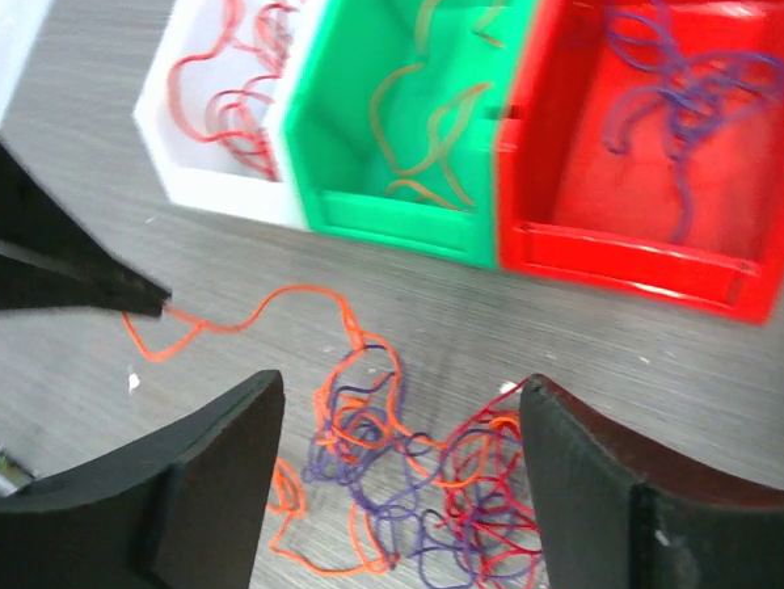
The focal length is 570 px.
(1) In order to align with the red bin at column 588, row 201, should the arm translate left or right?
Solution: Right.
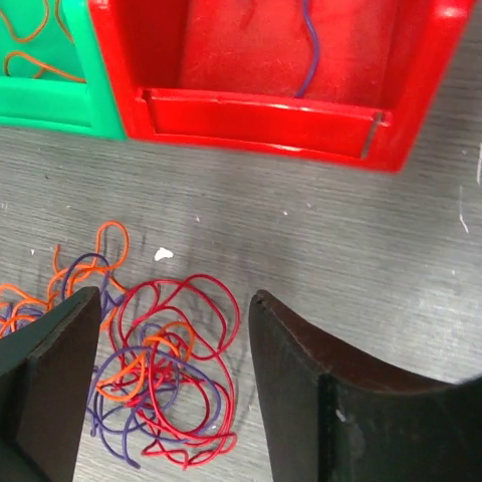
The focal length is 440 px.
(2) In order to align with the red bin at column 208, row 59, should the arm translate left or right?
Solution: Right.
